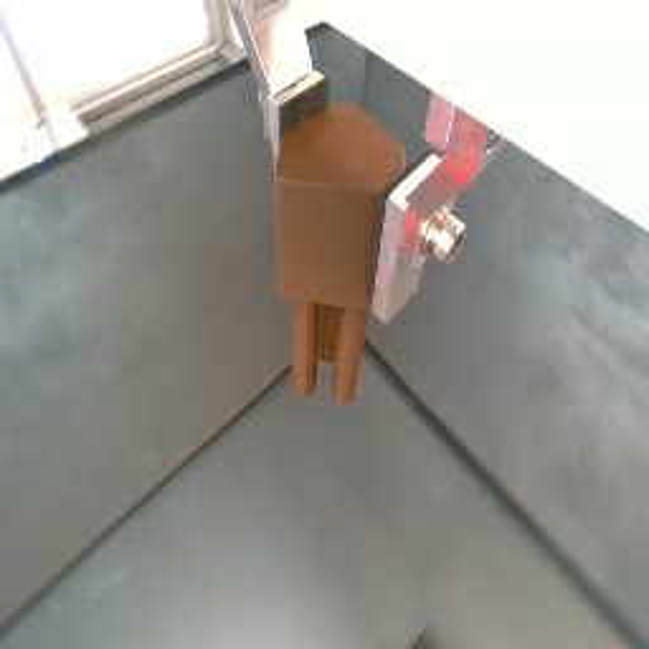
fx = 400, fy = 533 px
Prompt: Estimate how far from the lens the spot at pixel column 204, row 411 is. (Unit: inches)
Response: 14.2 in

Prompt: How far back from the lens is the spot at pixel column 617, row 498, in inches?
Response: 11.6 in

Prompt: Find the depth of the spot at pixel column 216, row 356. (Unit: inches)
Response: 14.4 in

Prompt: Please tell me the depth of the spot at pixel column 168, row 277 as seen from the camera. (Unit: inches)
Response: 13.5 in

